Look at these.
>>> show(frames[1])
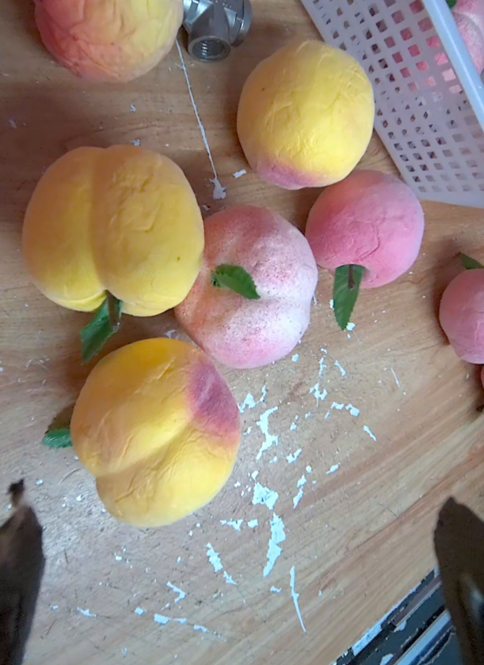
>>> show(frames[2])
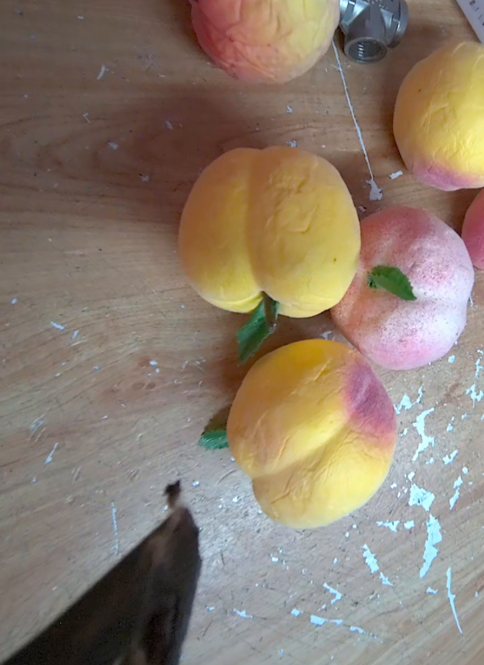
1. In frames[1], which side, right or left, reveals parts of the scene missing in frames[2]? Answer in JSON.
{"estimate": "right"}
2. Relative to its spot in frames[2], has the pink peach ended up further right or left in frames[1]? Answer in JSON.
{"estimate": "left"}
